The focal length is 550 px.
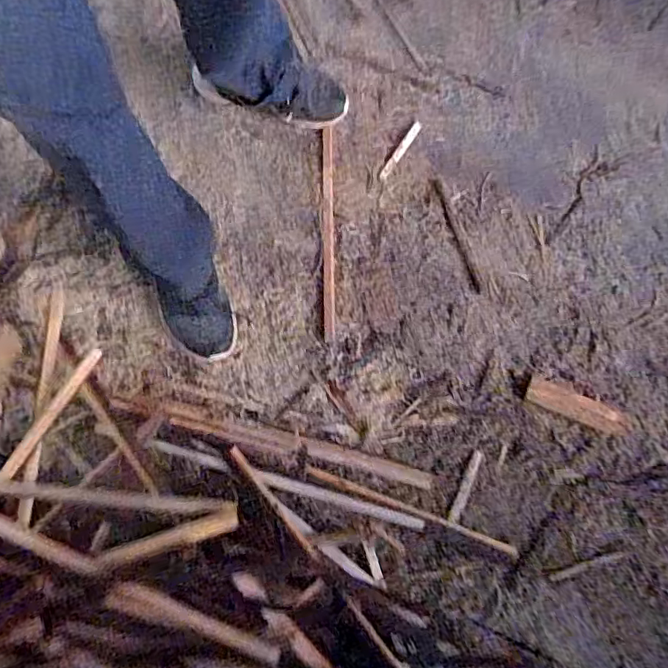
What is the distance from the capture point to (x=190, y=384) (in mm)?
835

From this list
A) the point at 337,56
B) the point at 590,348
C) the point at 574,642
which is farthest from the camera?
the point at 337,56

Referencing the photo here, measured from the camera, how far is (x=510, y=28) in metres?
1.075

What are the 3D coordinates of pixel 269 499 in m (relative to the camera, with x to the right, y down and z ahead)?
(-0.089, 0.228, 0.763)

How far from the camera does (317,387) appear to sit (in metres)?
0.848

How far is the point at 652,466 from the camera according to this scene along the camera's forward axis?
2.722 feet

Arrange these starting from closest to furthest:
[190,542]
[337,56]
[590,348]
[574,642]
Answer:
[190,542] < [574,642] < [590,348] < [337,56]

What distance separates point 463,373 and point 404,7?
0.732 m

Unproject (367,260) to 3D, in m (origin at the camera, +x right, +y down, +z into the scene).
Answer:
(0.056, -0.122, 0.918)

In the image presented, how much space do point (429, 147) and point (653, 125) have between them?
412 millimetres

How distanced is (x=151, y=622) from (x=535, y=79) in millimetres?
1079

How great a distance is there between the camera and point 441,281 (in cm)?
92.0

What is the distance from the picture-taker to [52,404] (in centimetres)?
72.5

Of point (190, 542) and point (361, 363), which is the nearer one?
point (190, 542)

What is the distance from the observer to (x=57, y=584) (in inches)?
24.31

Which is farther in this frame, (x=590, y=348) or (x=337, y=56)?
(x=337, y=56)

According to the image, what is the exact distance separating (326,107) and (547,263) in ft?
1.514

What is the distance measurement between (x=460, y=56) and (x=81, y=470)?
0.977m

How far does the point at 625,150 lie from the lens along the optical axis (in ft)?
3.249

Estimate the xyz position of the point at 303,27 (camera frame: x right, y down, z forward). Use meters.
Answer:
(-0.057, -0.576, 1.040)

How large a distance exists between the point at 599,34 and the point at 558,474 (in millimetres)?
861

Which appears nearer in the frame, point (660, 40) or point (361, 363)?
point (361, 363)

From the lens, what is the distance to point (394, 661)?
0.710 meters
